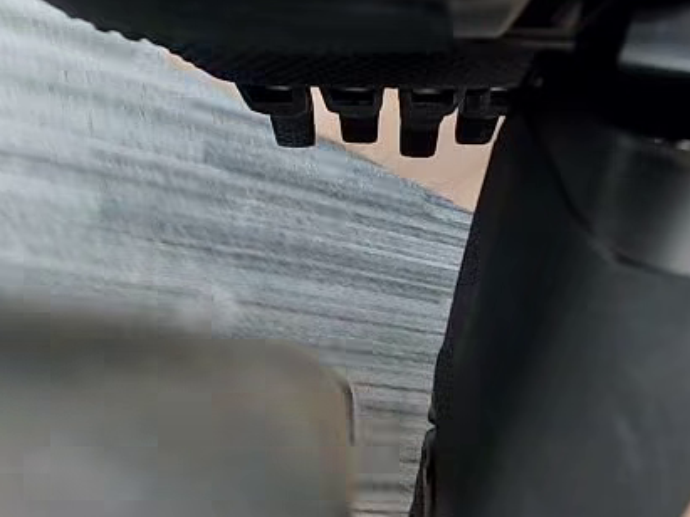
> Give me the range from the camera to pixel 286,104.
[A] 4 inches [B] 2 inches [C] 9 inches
A
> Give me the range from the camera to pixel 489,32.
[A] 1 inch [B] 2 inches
B
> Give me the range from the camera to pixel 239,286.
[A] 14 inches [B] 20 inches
B
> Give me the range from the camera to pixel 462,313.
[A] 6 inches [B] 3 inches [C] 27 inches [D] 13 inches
B
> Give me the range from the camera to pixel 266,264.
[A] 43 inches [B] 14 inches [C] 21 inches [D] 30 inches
C
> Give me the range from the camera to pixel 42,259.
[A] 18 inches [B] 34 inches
A
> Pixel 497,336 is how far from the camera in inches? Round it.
2 inches.
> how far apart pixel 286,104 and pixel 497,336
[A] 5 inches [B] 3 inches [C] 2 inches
B
